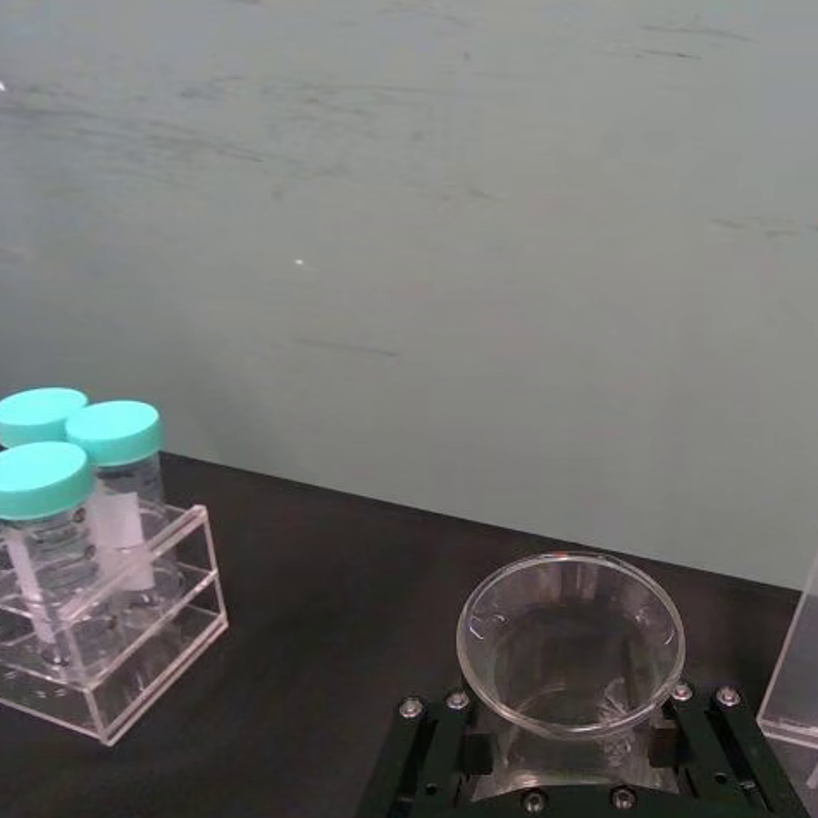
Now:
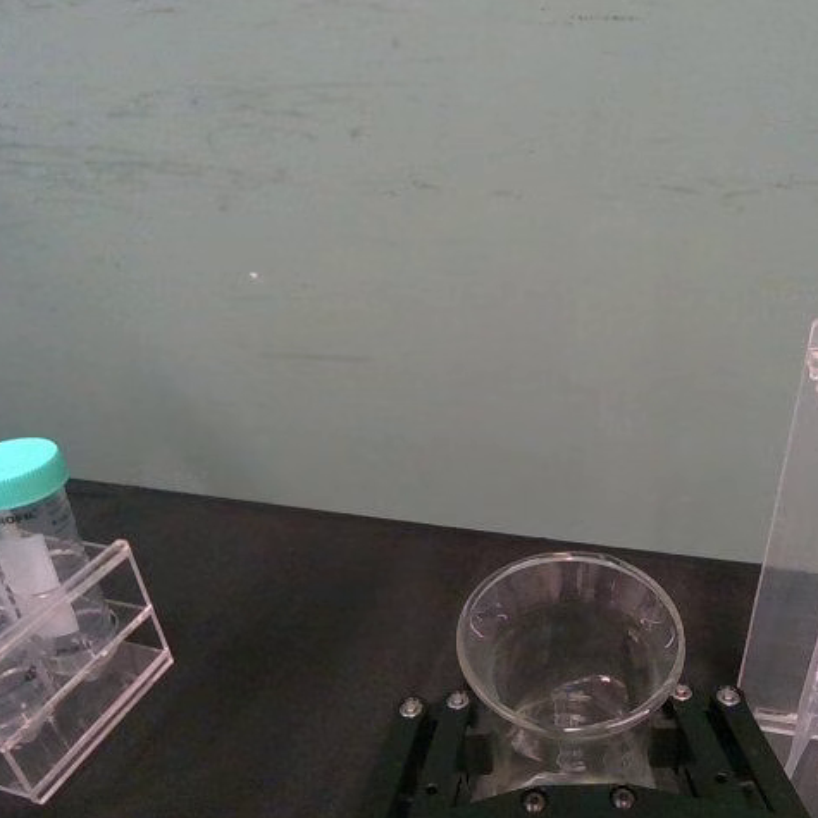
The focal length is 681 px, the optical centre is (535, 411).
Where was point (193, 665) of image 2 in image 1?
[244, 632]
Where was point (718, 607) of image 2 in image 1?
[744, 623]
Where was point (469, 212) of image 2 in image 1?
[519, 224]
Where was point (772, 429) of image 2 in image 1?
[788, 460]
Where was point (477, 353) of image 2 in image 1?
[510, 360]
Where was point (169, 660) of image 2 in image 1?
[224, 625]
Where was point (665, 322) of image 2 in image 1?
[697, 348]
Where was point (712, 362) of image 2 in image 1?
[737, 390]
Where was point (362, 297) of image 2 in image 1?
[404, 294]
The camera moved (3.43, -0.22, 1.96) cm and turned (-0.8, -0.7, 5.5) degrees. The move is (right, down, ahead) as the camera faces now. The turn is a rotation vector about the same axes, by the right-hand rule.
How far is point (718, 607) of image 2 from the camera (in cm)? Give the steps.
In image 1: (744, 623)
Lens distortion: small
Without the rotation = (744, 623) rotated by (0.8, 0.7, -5.5) degrees = (771, 592)
Parallax in x = 771 - 718 = 53 px
Pixels from centre = 771 - 535 = 236 px
Depth = (focal length · move right - pixels from centre · move ahead) / parallax = (681 · 3.43 - 236 · 1.96) / 53 = (2335.83 - 462.56) / 53 = 1873.27 / 53 = 35.3 cm
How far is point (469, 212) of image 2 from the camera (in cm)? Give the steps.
In image 1: (519, 224)
Lens distortion: small
Without the rotation = (519, 224) rotated by (0.8, 0.7, -5.5) degrees = (509, 216)
Parallax in x = 509 - 469 = 40 px
Pixels from centre = 509 - 535 = -26 px
Depth = (focal length · move right - pixels from centre · move ahead) / parallax = (681 · 3.43 - (-26) · 1.96) / 40 = (2335.83 - (-50.96)) / 40 = 2386.79 / 40 = 59.7 cm
